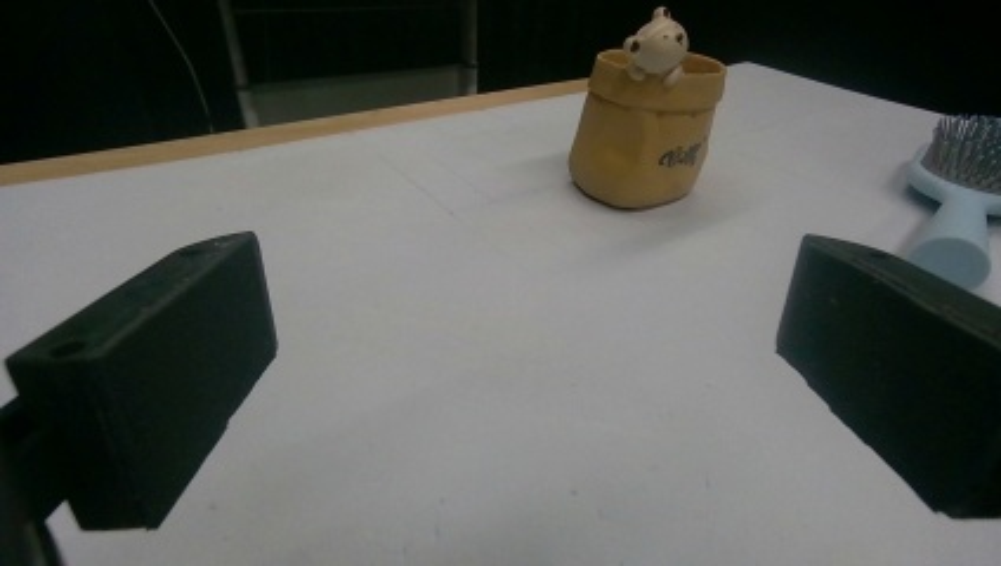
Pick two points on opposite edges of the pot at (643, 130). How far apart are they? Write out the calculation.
Actual size: about 7.3 cm
Edge pixels: (623, 209), (658, 79)
Size in the image = sqrt((658 - 623)^2 + (209 - 79)^2) = 135 px
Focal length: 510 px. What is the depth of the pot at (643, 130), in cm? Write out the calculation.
Distance from the camera = focal length * actual size / size in the image = 510 * 7.3 / 135 = 27.6 cm
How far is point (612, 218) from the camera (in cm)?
30.0
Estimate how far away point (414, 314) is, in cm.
21.9
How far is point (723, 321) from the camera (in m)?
0.226
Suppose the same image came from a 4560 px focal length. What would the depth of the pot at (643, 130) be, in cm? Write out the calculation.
Distance from the camera = focal length * actual size / size in the image = 4560 * 7.3 / 135 = 246.6 cm
